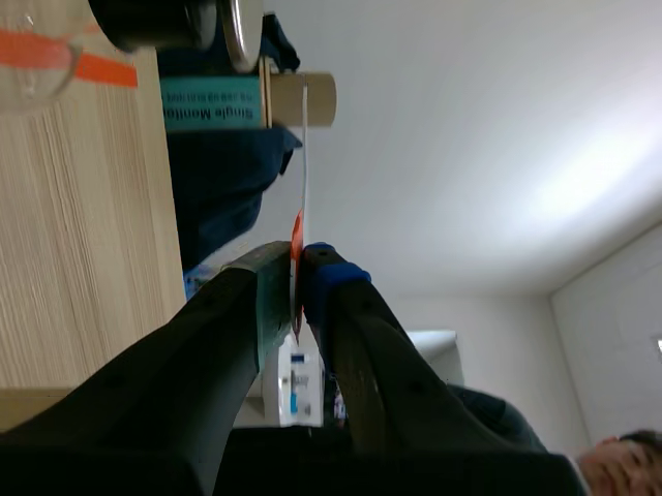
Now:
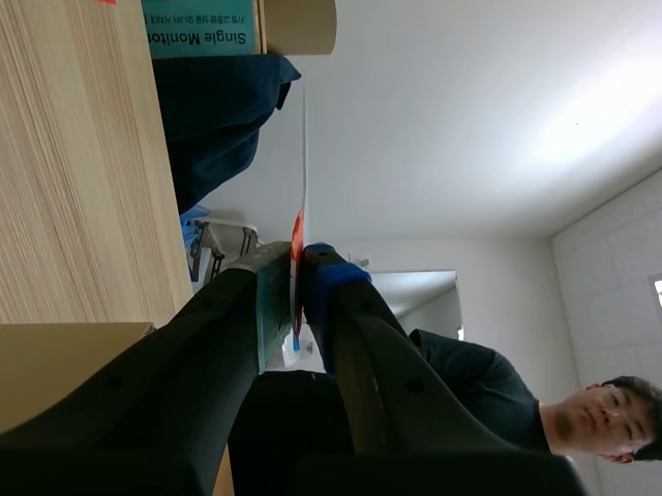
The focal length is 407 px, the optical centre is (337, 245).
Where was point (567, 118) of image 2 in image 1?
[557, 180]
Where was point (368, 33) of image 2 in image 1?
[366, 105]
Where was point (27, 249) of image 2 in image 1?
[42, 311]
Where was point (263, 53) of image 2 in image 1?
[268, 126]
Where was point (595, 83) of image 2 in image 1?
[580, 149]
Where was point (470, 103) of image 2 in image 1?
[463, 167]
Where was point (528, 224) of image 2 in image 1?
[526, 282]
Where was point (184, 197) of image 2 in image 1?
[189, 258]
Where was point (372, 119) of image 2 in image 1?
[370, 182]
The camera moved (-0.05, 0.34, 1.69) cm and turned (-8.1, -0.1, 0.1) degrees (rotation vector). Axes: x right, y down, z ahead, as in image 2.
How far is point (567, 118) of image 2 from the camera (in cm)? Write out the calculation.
Match in image 1: (557, 180)
Lens distortion: small
Corrected for the turn = (557, 180) rotated by (8.1, 0.1, -0.1) degrees = (565, 119)
Parallax in x = 565 − 567 = -2 px, too small to triangulate
Depth by eye ≈ 138.7 cm
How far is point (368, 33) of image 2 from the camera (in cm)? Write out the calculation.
Match in image 1: (366, 105)
Lens distortion: small
Corrected for the turn = (366, 105) rotated by (8.1, 0.1, -0.1) degrees = (368, 37)
Parallax in y = 37 − 33 = 4 px, too small to triangulate
Depth by eye ≈ 104.1 cm
